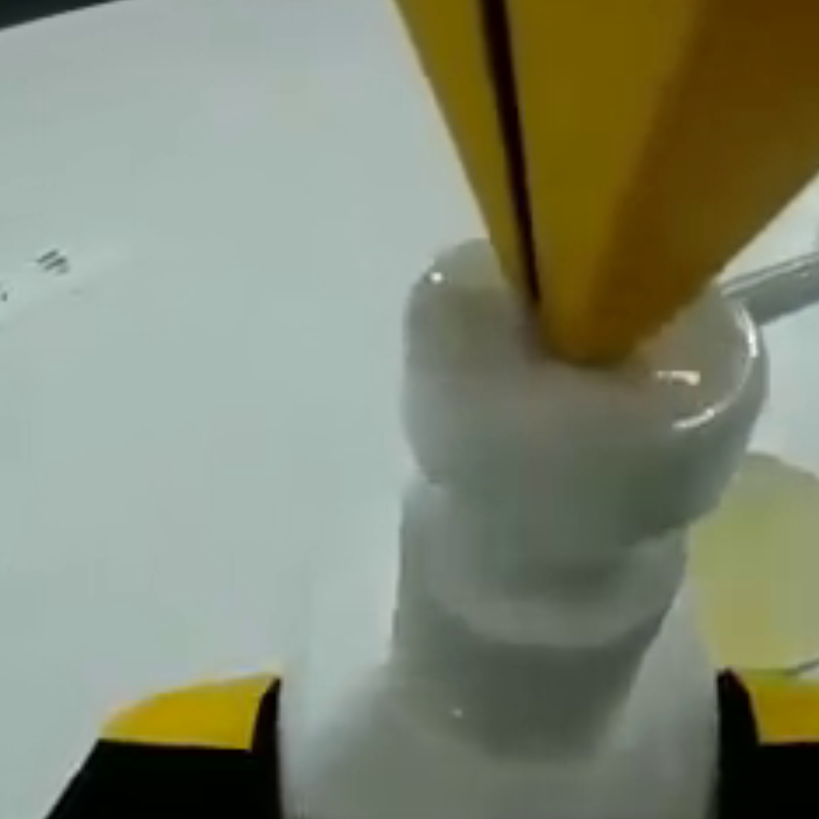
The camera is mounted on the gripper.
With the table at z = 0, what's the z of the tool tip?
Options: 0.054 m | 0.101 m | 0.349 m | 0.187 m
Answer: 0.101 m
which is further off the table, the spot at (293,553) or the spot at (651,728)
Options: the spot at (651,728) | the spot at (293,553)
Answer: the spot at (651,728)
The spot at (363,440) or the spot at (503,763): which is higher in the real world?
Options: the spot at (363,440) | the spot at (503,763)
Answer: the spot at (503,763)
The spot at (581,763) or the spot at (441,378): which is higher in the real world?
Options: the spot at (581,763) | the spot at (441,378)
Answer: the spot at (441,378)
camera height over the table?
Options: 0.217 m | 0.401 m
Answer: 0.217 m
